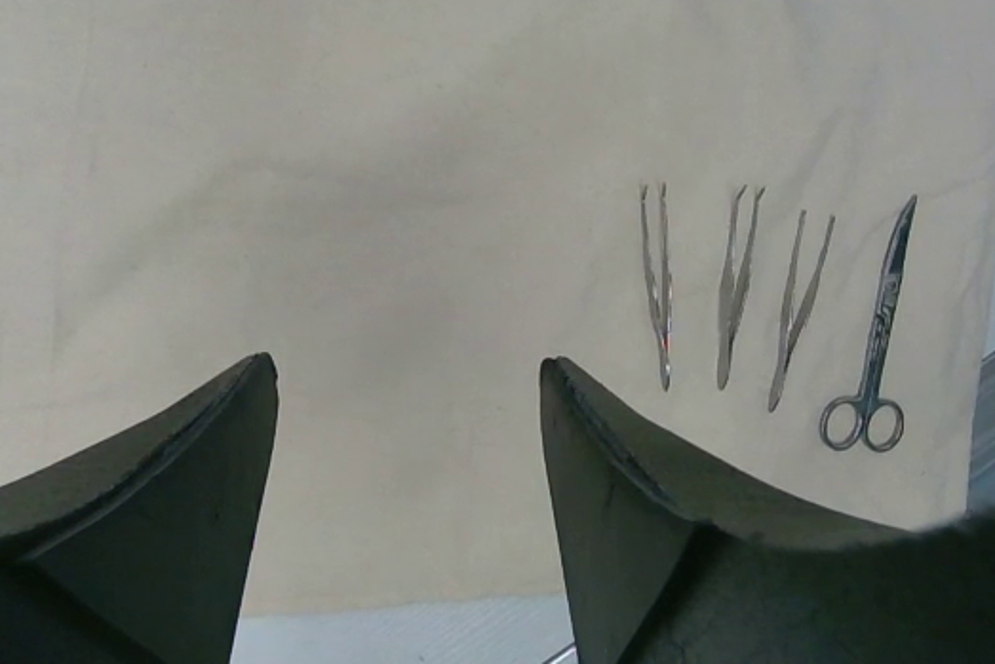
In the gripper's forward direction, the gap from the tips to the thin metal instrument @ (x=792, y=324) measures 145 mm.
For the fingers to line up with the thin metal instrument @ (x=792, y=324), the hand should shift 184 mm right.
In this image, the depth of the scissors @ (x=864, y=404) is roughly 394 mm.
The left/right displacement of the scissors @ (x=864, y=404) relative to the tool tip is 231 mm right.
